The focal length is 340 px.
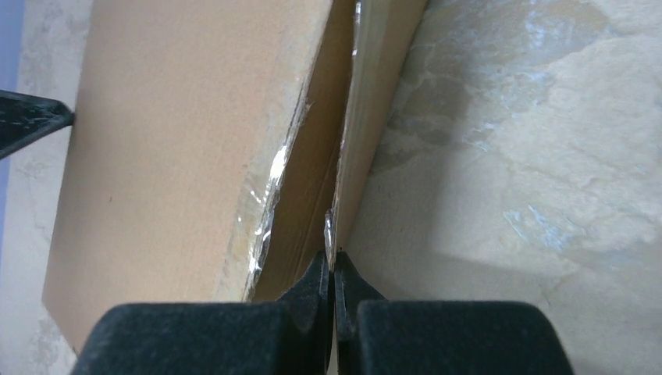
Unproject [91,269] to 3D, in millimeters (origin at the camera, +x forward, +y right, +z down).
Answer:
(194, -143, 45)

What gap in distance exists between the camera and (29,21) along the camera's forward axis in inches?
16.67

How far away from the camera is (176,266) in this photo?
0.488 ft

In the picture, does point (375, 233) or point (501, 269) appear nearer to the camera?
point (501, 269)

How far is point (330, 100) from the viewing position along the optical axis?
0.404 feet

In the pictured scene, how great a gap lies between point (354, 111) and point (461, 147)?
0.06 m

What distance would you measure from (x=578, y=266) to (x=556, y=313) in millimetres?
20

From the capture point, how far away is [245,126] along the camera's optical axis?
13.0 cm

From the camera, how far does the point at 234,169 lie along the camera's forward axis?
132mm

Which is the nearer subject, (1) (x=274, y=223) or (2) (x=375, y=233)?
(1) (x=274, y=223)

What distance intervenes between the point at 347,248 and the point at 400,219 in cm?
3.3

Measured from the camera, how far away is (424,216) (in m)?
0.16

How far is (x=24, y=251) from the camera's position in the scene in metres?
0.41

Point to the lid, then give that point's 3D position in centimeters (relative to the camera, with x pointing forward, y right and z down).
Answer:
(179, 132), at (15.2, -7.1, -2.7)

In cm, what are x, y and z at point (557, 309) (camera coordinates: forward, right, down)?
(12.9, 8.5, 4.5)

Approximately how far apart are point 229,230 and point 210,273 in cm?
2.1

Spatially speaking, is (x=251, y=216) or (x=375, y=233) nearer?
(x=251, y=216)

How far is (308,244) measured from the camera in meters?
0.14
